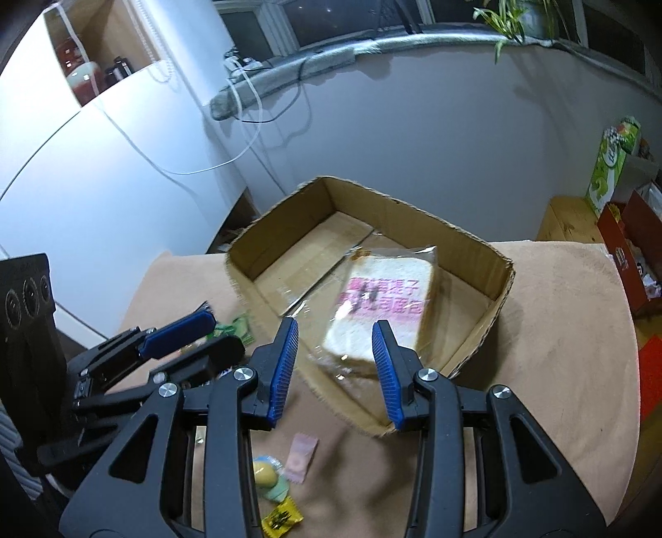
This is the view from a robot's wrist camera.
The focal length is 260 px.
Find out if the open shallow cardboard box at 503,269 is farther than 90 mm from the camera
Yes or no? Yes.
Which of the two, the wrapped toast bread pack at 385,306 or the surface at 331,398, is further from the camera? wrapped toast bread pack at 385,306
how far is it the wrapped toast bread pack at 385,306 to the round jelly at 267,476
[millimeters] 190
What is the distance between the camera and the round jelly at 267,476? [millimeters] 162
